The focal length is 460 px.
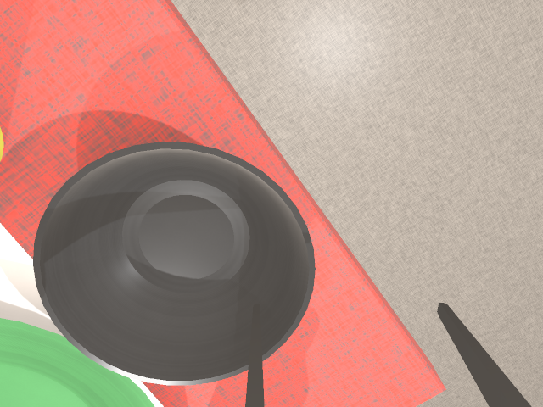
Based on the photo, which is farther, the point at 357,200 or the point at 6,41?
the point at 357,200

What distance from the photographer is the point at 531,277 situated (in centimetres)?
142.2

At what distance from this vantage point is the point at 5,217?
0.246 metres

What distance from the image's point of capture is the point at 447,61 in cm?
116.3

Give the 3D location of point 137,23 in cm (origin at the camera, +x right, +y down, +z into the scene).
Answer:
(-6.2, -8.4, 21.6)

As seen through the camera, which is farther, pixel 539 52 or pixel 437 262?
pixel 437 262

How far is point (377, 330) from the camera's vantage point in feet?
0.951

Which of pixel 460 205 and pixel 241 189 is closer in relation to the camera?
pixel 241 189

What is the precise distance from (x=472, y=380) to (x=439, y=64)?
41.49 inches

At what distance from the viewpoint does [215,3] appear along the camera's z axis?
107.9cm

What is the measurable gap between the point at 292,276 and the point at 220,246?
0.151 ft

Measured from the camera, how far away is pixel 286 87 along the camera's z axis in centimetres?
116.1

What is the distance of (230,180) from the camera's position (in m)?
0.233

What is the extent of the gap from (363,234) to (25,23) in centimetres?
119.0

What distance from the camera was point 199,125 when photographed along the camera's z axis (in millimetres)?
235

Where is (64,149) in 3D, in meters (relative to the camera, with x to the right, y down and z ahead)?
(-0.105, -0.027, 0.235)

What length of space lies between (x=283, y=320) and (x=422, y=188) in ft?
3.720
